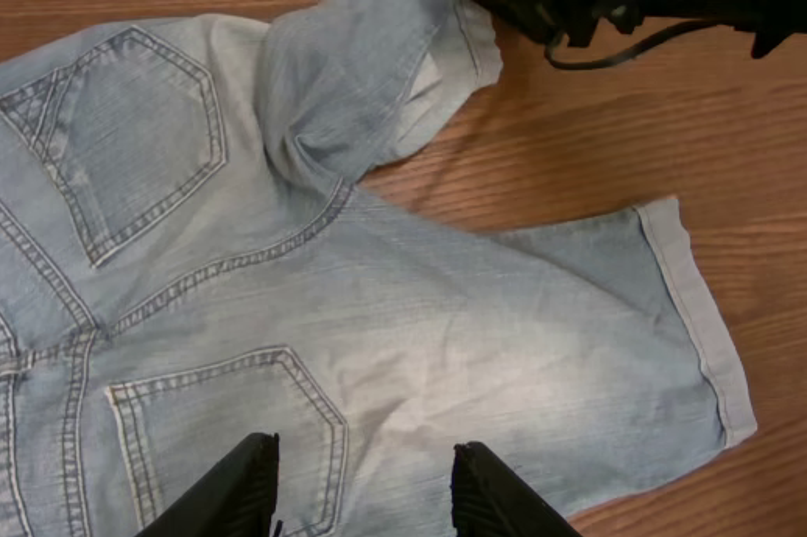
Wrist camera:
The straight-line distance between the gripper tips and the thick stitched denim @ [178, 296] is 274mm.
The straight-line distance between the gripper tips and the stitched back pocket @ [116, 119] is 341mm.
